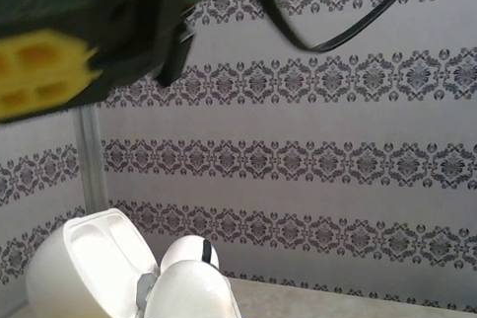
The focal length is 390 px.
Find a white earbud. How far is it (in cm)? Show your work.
Pixel: (188, 312)
Opposite edges: (146, 306), (232, 306)
Size in pixels = 232 - 146 = 86 px
True size ≈ 1.5 cm
Depth = focal length · true size / size in pixels = 390 · 1.5 / 86 = 6.8 cm
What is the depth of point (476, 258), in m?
0.601
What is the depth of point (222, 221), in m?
0.759
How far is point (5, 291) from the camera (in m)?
0.659
